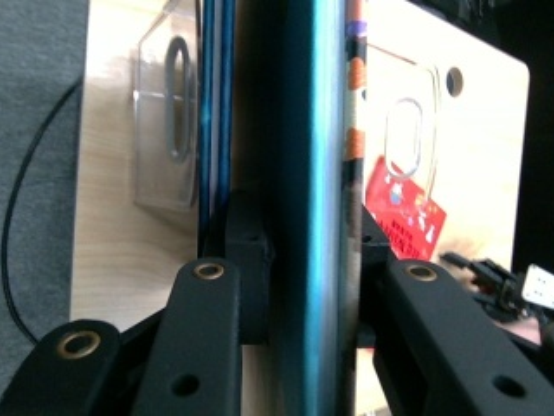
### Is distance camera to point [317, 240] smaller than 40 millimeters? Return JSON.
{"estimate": false}

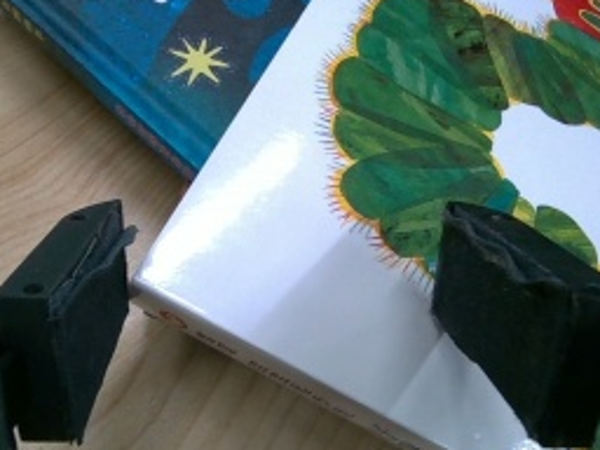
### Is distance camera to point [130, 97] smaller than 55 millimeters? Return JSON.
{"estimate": false}

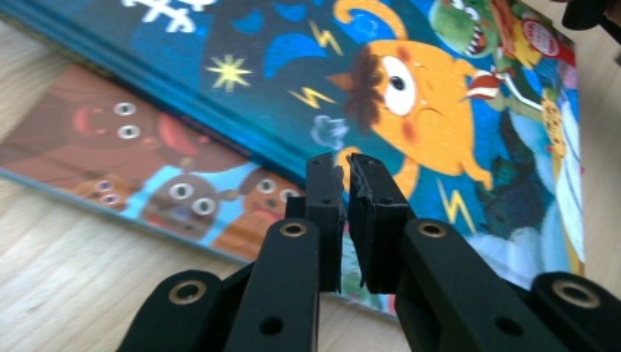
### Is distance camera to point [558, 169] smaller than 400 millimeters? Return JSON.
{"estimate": true}

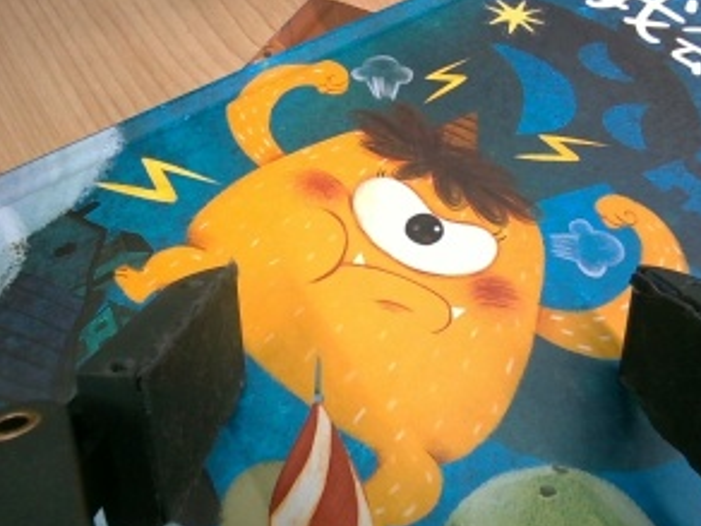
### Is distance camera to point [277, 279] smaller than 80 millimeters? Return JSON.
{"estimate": false}

